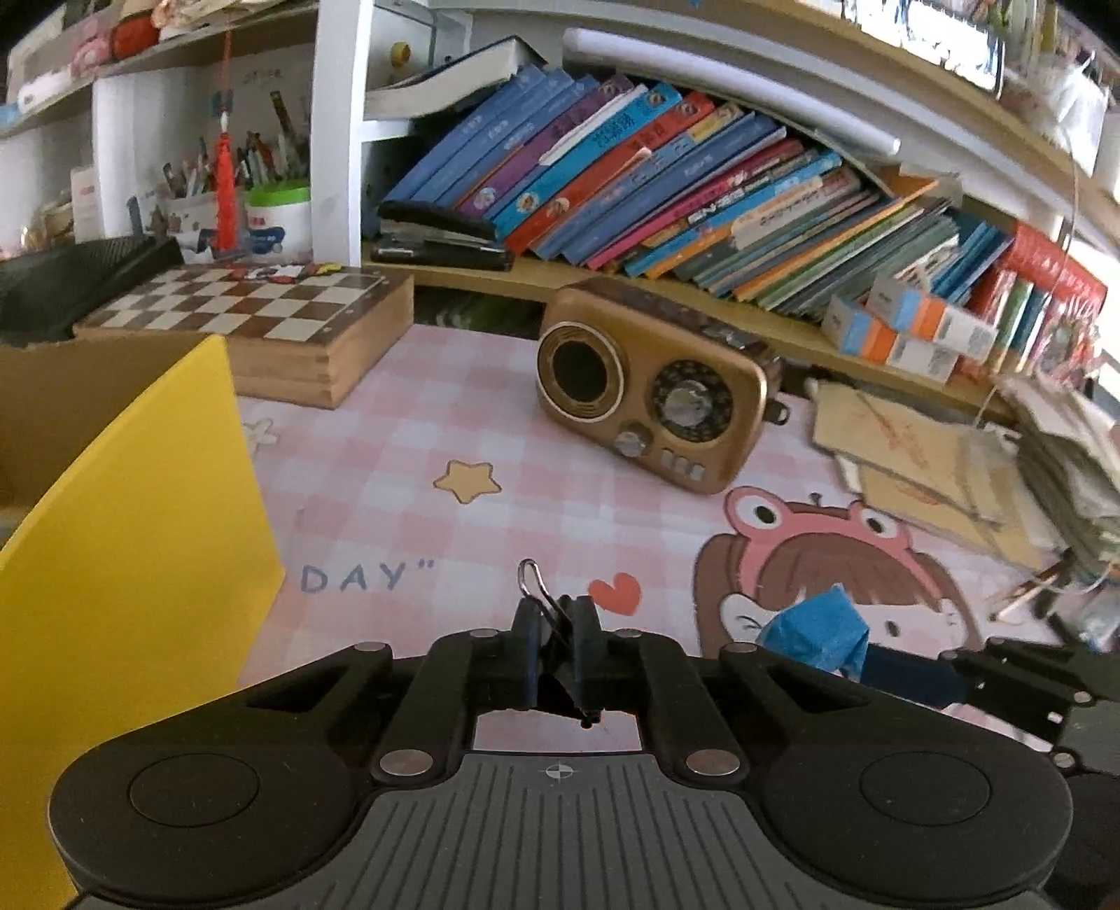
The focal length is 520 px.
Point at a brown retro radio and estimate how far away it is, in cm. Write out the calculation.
Position in the image: (643, 374)
Opposite edges: (623, 455), (692, 309)
Span in pixels = √((692 - 623)² + (455 - 309)²) = 161 px
Physical span ≈ 9.0 cm
Distance = focal length × physical span / span in pixels = 520 × 9.0 / 161 = 29.1 cm
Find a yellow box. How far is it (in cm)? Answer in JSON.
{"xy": [141, 573], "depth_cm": 11.0}
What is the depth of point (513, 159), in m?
0.41
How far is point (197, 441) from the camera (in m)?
0.13
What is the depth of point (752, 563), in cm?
25.9
